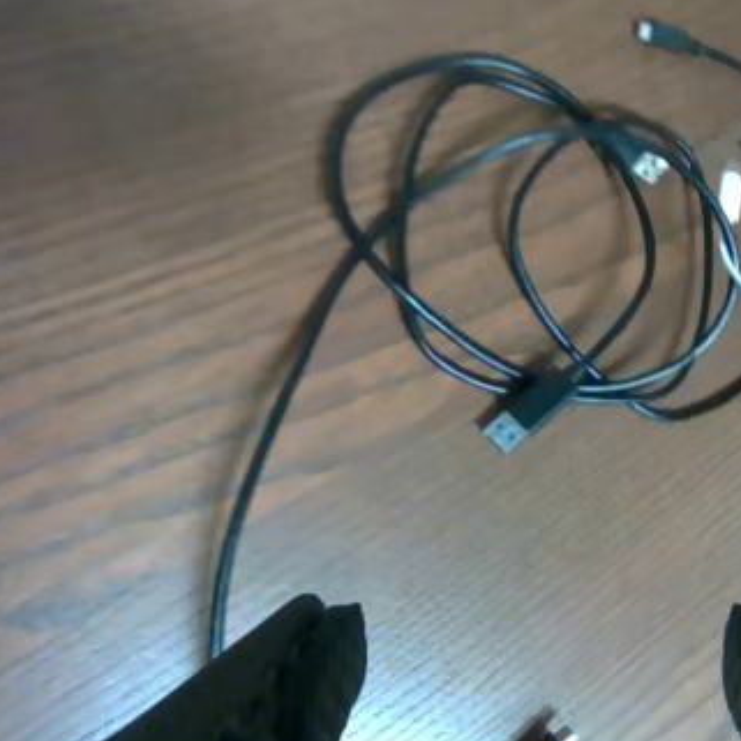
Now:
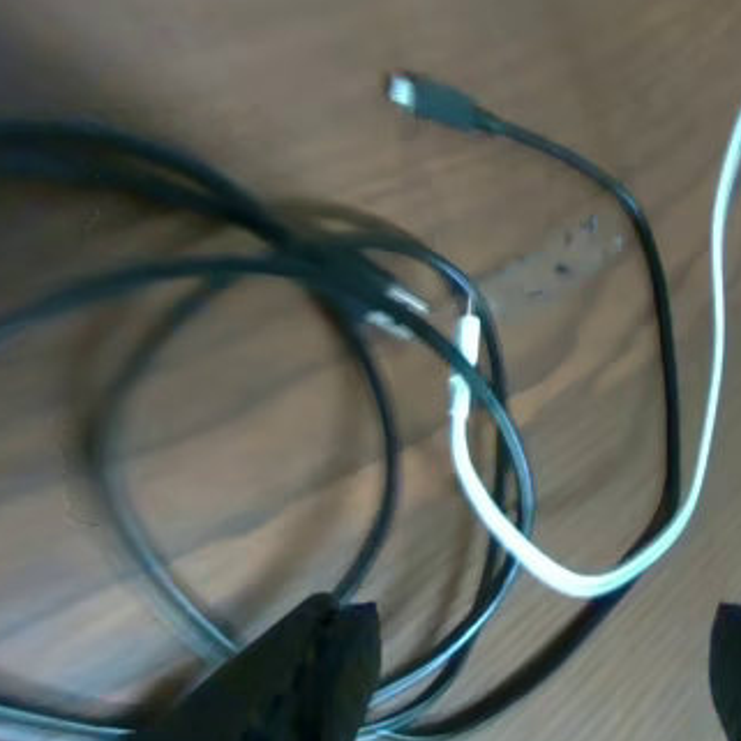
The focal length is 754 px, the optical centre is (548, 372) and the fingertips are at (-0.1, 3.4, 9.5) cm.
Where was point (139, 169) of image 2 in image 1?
[520, 83]
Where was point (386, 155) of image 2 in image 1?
[634, 72]
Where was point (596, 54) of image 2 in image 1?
out of view
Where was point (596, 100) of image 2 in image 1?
out of view
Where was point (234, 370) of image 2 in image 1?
[565, 195]
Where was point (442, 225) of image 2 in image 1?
[668, 115]
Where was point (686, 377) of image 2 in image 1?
out of view
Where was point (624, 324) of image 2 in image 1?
out of view
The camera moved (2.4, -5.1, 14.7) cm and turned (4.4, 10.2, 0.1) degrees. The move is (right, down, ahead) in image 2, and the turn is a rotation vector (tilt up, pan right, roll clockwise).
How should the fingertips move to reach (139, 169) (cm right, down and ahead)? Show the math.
In image 1: (520, 83)
Lens distortion: small
With the camera's turn undone = (520, 83) rotated by (-4.4, -10.2, -0.1) degrees = (385, 142)
Shift in x = 385 - 139 = 246 px
Pixels from centre = 385 - 548 = -163 px
Depth = (focal length * move right - pixels from centre * move ahead) / shift = (754 * 2.4 - (-163) * 14.7) / 246 = (1809.6 - (-2396.1)) / 246 = 4205.7 / 246 = 17.1 cm
Right of the camera: about -9.4 cm
Down from the camera: about -4.7 cm
Offset = (right, down, depth) - fingertips = (-9.4, -4.7, 17.1) - (-0.1, 3.4, 9.5) = (-9.3, -8.1, 7.6) cm
If I closed now, would that point be between the fingertips? no
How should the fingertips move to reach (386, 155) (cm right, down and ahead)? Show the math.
In image 1: (634, 72)
Lens distortion: small
With the camera's turn undone = (634, 72) rotated by (-4.4, -10.2, -0.1) degrees = (498, 138)
Shift in x = 498 - 386 = 112 px
Pixels from centre = 498 - 548 = -50 px
Depth = (focal length * move right - pixels from centre * move ahead) / shift = (754 * 2.4 - (-50) * 14.7) / 112 = (1809.6 - (-735)) / 112 = 2544.6 / 112 = 22.7 cm
Right of the camera = (x - centre x) * depth / focal length = (386 - 548) * 22.7 / 754 = -4.9 cm
Down from the camera = (y - centre y) * depth / focal length = (155 - 372) * 22.7 / 754 = -6.5 cm
Offset = (right, down, depth) - fingertips = (-4.9, -6.5, 22.7) - (-0.1, 3.4, 9.5) = (-4.8, -9.9, 13.2) cm
If I closed now, would that point be between the fingertips? no
